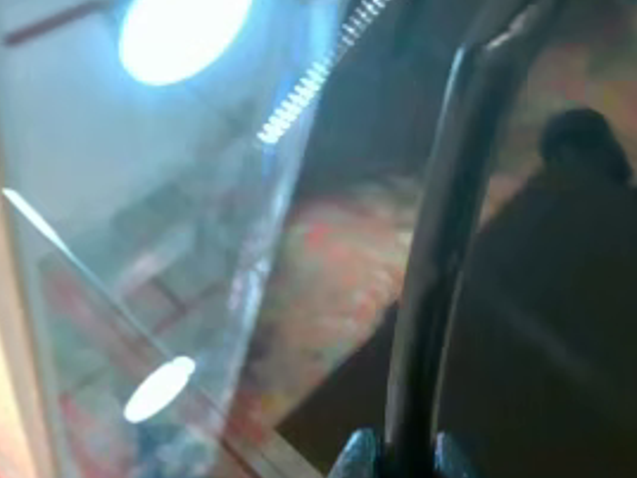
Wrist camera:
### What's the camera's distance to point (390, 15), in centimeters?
Approx. 258.0 centimeters.

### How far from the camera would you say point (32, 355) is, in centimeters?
Approx. 161.6 centimeters.

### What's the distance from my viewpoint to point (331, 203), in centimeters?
Approx. 260.7 centimeters.

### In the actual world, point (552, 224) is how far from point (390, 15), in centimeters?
Approx. 137.6 centimeters.

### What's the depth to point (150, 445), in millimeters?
Approx. 2331 millimeters.

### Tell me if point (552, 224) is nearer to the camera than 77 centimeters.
No.

